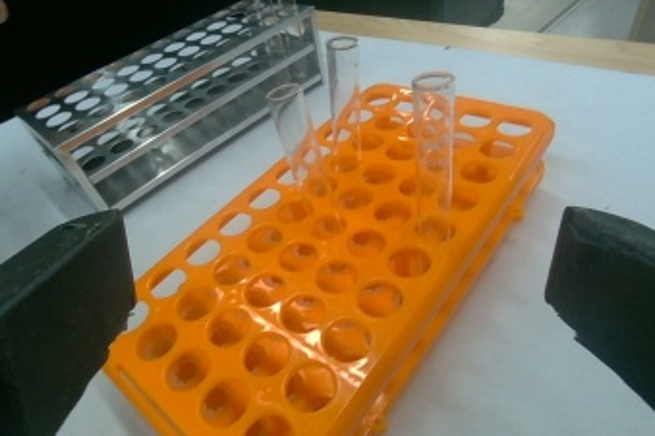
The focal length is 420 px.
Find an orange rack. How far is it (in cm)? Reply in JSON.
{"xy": [267, 359], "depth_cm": 16.3}
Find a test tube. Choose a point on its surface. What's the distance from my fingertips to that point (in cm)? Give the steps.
Where the fingertips would meet: at (341, 250), depth: about 11.2 cm
Test tube: at (435, 83), depth: about 15.0 cm
Forward = object depth - fingertip depth = 15.0 - 11.2 = 3.8 cm
Right of the fingertips: about 3.7 cm
Down from the fingertips: about -5.7 cm
Straight-line distance = sqrt(forward^2 + right^2 + down^2) = sqrt(3.8^2 + 3.7^2 + (-5.7)^2) = 7.8 cm
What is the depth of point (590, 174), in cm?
26.1
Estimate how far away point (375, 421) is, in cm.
16.0
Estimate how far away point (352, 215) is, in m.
0.21
